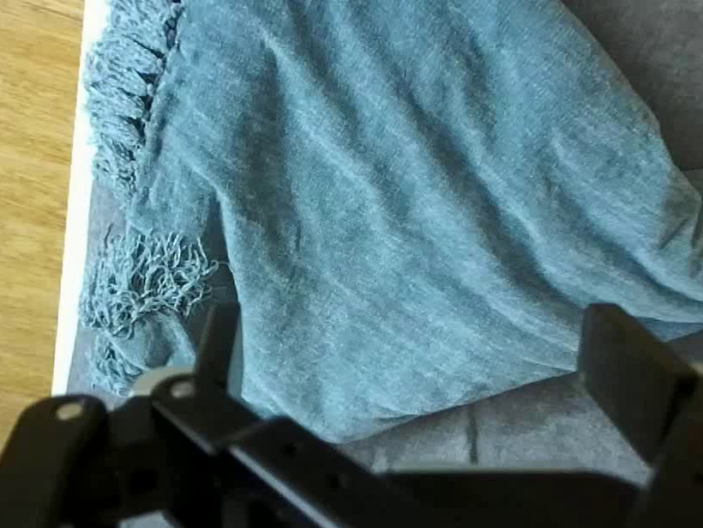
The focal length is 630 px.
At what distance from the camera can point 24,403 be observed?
5.112 feet

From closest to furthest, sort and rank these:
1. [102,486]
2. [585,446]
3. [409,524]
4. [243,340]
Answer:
[409,524]
[102,486]
[243,340]
[585,446]

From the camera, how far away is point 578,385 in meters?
0.89

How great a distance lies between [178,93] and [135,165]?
104 millimetres

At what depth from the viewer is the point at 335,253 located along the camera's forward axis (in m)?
0.77

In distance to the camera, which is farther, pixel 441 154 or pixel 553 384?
pixel 553 384

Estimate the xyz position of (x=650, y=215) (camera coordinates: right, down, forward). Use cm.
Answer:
(30.1, -5.0, 66.9)

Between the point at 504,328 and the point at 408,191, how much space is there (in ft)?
0.72

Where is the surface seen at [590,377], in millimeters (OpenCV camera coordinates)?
(57, 27, 159)

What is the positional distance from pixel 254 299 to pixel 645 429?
0.68m

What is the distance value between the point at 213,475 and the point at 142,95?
63.1 cm

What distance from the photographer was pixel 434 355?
0.83 metres

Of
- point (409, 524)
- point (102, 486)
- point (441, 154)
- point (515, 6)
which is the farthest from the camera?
point (441, 154)

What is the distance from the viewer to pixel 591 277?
0.74 metres

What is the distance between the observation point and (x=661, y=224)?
0.68 m

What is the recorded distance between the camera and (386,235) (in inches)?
29.42

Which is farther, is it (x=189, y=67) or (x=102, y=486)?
(x=189, y=67)

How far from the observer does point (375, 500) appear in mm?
81

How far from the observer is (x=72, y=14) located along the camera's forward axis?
1.06 metres

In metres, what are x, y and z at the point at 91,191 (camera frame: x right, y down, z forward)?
(-0.338, -0.094, 0.789)

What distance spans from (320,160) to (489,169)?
7.15 inches

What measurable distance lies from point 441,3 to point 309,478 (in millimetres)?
587

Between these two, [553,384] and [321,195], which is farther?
[553,384]
